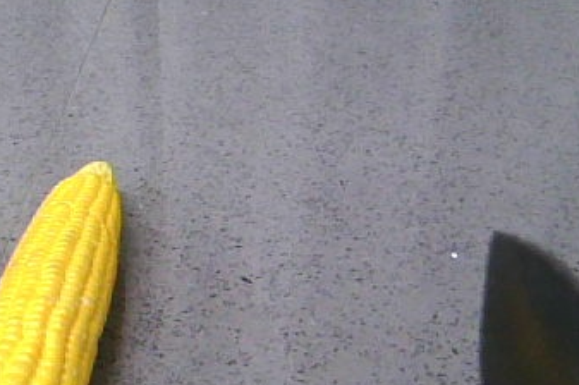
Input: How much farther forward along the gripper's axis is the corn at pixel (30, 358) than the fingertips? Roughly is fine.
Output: Roughly 15 cm.
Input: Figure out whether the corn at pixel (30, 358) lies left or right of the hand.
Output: Left.
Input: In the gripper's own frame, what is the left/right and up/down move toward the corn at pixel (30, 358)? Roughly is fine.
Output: 7 cm to the left / 12 cm down.
